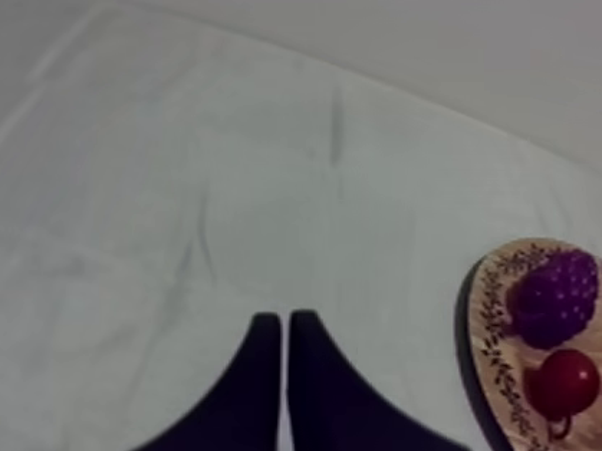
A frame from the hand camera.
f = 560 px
Taking depth into account, the spot at [344, 76] and the board at pixel [486, 332] are three hundred seventy-five millimetres apart.
Relative to the camera, the board at pixel [486, 332] sits at a depth of three hundred eighty-six millimetres.
From where the picture was taken, the spot at [398, 101] is about six hundred forty-four millimetres away.
